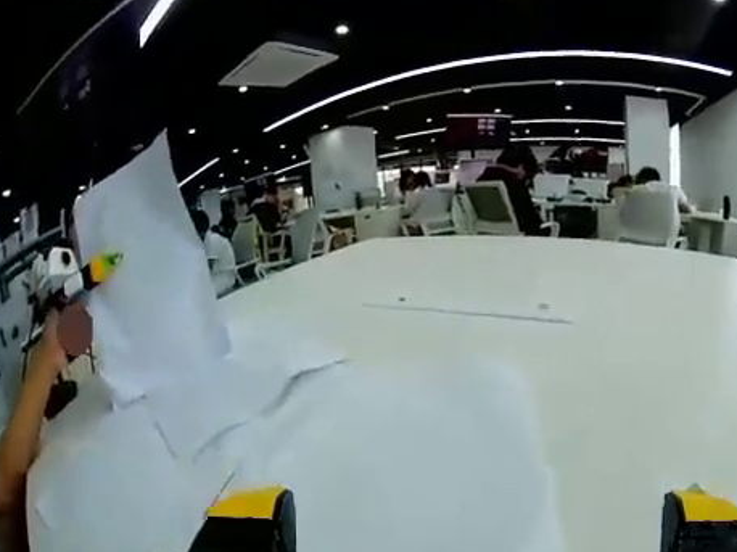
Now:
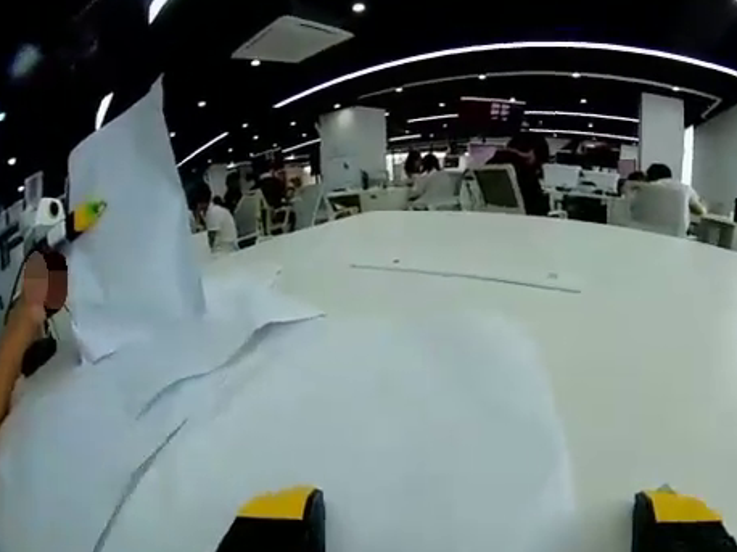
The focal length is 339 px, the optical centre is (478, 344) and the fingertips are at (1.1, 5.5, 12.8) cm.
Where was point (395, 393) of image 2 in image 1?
[422, 433]
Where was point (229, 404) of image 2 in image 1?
[273, 453]
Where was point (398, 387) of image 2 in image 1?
[424, 427]
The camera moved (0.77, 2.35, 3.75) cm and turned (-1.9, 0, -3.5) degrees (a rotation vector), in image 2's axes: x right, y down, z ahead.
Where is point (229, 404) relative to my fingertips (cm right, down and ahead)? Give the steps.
Same point in image 1: (273, 453)
Lens distortion: too large to triangulate
Estimated depth: about 16.3 cm
Right of the camera: about -15.1 cm
Down from the camera: about 3.7 cm
Offset = (right, down, depth) - fingertips = (-15.1, 3.7, 16.3) - (1.1, 5.5, 12.8) = (-16.2, -1.8, 3.5) cm
Would closing now pinch that exact spot? no
